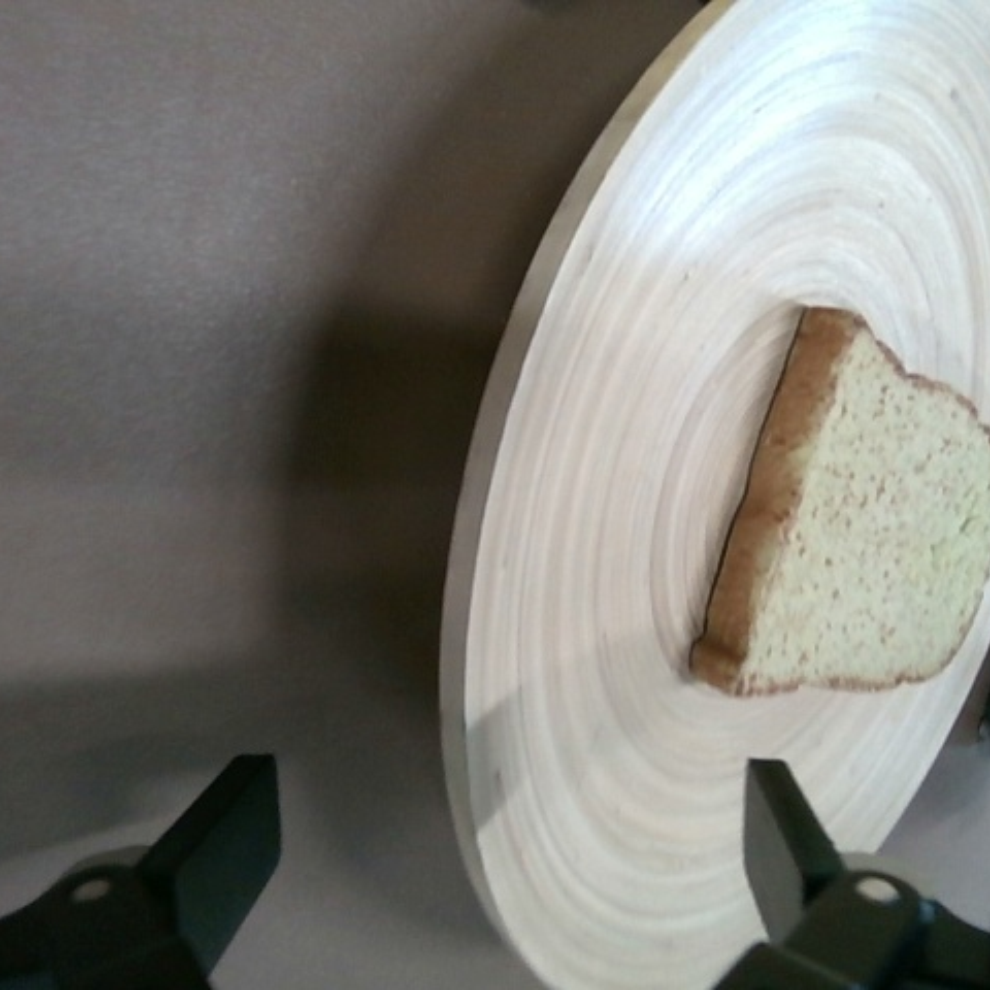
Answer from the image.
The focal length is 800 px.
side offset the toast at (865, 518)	right by 110mm
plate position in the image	(679, 372)
